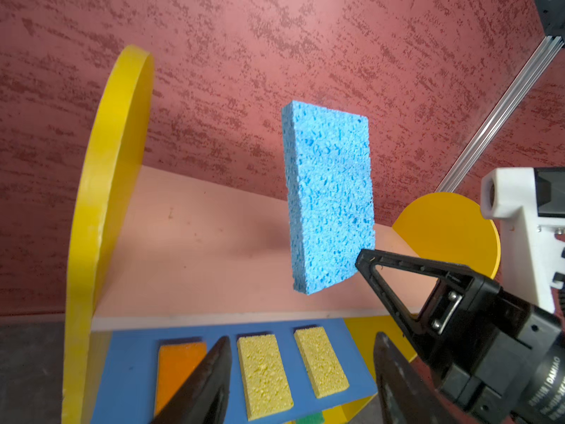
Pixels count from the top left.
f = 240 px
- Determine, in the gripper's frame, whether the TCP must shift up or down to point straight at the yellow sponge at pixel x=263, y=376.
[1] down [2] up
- [1] down
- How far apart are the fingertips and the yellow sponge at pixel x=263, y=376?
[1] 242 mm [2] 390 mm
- [2] 390 mm
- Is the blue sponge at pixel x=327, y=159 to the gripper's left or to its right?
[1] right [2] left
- [1] right
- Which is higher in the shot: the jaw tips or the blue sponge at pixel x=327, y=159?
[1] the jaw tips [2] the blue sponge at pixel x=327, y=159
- [2] the blue sponge at pixel x=327, y=159
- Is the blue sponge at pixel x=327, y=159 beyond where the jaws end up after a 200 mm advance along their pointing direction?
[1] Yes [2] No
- [2] No
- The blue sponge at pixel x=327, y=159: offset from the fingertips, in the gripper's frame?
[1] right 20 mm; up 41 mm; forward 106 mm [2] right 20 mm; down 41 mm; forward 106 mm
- [1] right 20 mm; up 41 mm; forward 106 mm
